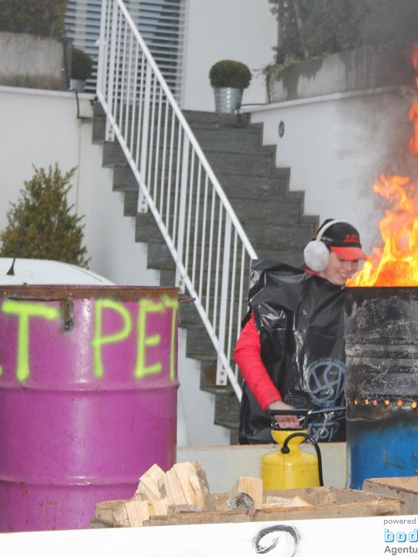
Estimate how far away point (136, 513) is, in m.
3.061
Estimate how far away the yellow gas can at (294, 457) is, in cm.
424.2
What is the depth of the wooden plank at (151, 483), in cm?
324.2
